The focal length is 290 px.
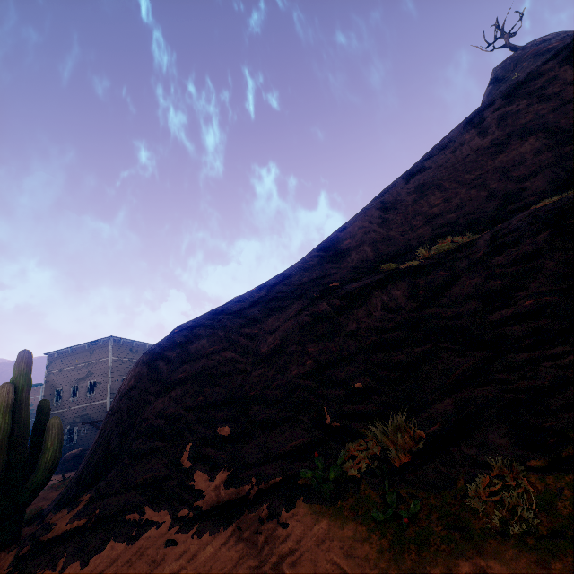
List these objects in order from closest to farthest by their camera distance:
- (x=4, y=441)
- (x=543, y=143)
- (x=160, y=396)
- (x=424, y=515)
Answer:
(x=424, y=515) → (x=4, y=441) → (x=160, y=396) → (x=543, y=143)

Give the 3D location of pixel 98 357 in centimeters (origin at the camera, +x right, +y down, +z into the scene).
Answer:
(-1903, 709, 2892)

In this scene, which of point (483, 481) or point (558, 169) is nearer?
point (483, 481)

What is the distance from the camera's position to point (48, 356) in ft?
100

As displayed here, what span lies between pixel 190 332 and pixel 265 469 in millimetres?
7025

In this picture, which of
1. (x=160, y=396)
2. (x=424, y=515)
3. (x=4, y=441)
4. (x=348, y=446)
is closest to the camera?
(x=424, y=515)

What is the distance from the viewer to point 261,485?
14.7 ft

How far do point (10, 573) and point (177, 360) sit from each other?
542 cm

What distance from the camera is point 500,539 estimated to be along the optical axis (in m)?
2.53

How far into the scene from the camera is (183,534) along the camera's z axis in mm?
3986

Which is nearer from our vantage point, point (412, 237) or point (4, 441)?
point (4, 441)

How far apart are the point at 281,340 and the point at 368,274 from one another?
3.72m

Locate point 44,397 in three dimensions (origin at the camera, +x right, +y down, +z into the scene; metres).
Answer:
(-24.53, 11.20, 29.02)

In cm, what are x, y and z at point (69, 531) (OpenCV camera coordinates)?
(-367, 413, 485)

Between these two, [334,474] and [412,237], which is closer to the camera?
[334,474]

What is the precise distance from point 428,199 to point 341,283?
536 centimetres

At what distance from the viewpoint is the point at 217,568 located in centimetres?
324

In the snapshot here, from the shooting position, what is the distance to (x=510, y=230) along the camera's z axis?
260 inches

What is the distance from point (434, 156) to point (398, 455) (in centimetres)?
1274

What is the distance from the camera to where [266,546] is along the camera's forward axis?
334cm

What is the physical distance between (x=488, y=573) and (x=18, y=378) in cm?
915

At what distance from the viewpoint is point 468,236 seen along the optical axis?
8.62m

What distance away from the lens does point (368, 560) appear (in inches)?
109
